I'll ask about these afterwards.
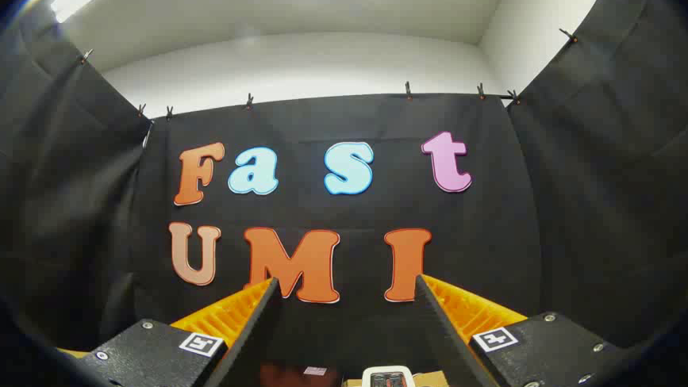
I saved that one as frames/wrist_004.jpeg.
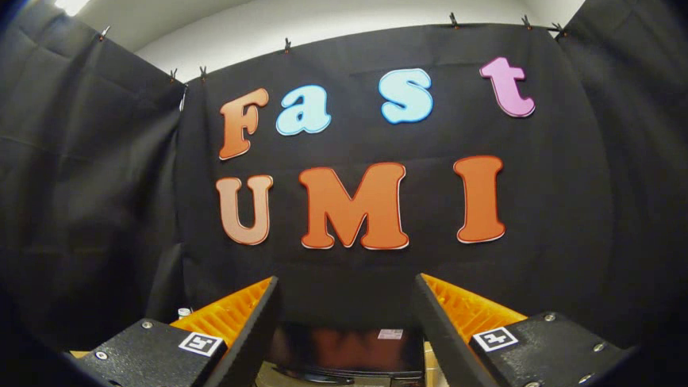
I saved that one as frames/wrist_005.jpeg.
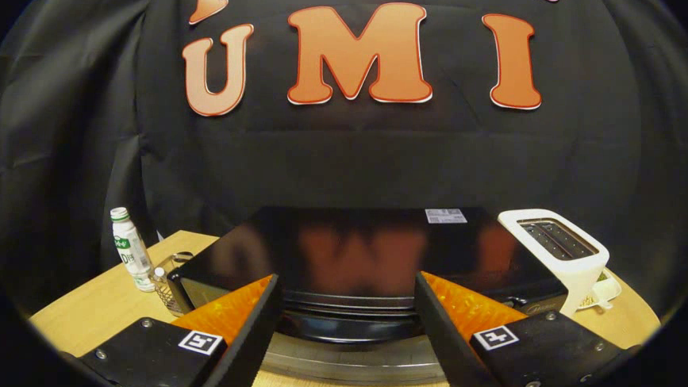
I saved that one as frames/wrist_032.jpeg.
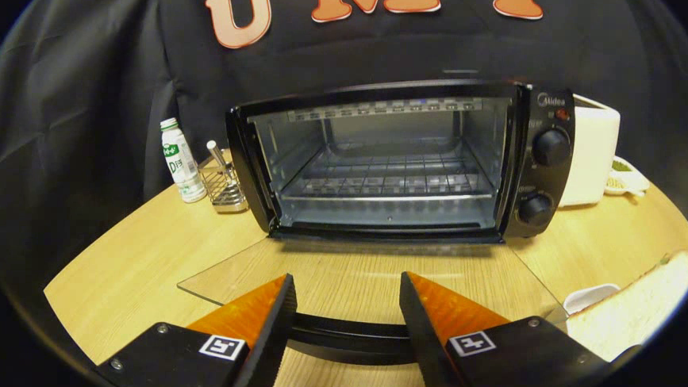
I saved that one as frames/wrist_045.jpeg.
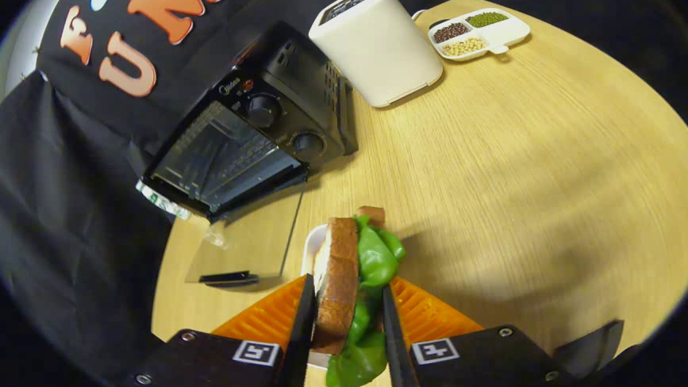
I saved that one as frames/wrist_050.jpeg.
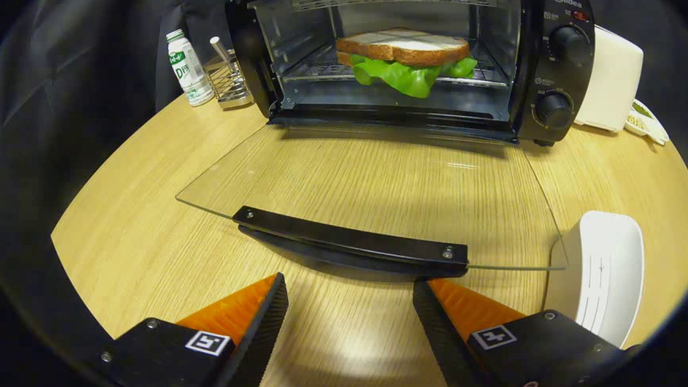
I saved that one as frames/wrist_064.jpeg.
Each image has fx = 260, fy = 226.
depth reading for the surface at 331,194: 23.3 cm
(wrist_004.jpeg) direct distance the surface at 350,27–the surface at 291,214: 204.3 cm
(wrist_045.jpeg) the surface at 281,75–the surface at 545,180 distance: 70.0 cm
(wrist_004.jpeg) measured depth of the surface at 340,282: 78.5 cm
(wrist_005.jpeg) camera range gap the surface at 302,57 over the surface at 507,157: 26.7 cm
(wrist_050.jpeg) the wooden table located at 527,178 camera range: 18.2 cm
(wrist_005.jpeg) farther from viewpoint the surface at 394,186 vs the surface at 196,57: The surface at 196,57
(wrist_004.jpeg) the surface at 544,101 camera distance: 78.2 cm
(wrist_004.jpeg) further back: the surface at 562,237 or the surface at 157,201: The surface at 157,201
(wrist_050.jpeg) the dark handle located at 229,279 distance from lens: 30.5 cm
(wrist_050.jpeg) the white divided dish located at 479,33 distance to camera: 25.4 cm
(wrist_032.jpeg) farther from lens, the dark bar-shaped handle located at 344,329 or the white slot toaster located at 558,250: The white slot toaster
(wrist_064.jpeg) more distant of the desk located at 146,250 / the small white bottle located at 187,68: The small white bottle
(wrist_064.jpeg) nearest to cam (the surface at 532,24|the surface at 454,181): The surface at 532,24
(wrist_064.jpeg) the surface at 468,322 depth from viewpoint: 8.7 cm
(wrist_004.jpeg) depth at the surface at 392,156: 93.6 cm
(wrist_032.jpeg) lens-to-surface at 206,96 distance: 62.1 cm
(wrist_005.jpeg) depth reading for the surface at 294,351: 58.8 cm
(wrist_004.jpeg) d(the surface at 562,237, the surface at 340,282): 78.6 cm
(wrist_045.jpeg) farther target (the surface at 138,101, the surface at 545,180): The surface at 138,101
